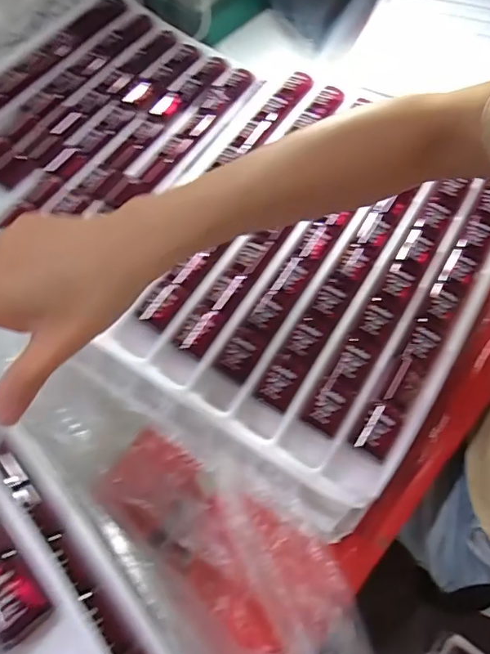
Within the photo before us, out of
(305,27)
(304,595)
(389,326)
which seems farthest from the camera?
(305,27)

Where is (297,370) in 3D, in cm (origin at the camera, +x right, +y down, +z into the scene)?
(4.5, 3.5, 39.2)

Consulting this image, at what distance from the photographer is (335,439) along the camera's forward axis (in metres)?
0.38

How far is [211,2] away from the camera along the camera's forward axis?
0.62 meters

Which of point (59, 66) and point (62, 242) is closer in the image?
point (62, 242)

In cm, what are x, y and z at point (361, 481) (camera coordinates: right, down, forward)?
(8.9, 11.6, 36.0)

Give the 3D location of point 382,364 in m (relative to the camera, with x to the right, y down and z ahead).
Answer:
(0.115, 0.030, 0.390)

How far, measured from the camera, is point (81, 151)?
1.869 ft

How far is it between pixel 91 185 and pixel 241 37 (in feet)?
1.03

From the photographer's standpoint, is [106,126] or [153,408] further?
[106,126]

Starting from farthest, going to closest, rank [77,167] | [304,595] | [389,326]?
[77,167], [389,326], [304,595]

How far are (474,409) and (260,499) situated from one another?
0.22 m

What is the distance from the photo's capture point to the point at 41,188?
0.55 m

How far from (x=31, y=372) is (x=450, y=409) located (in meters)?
0.36

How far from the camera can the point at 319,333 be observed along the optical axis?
40.2 cm

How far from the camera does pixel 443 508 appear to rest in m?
0.47

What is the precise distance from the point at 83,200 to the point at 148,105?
158 mm

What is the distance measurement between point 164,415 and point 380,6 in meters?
0.57

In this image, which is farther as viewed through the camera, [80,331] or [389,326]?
[389,326]

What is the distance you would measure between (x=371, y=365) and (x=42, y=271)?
0.26 meters

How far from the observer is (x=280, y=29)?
0.65 m

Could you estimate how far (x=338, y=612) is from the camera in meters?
0.34

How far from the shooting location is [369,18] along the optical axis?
0.60 meters
